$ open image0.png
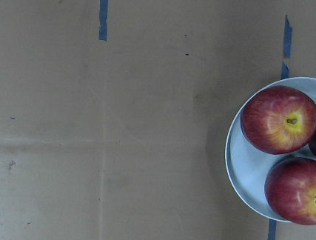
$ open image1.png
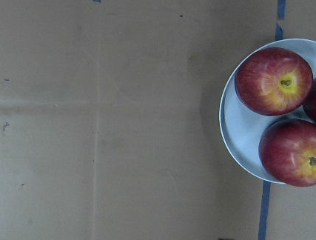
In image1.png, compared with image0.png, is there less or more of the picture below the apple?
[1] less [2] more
2

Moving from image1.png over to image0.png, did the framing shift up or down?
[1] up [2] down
1

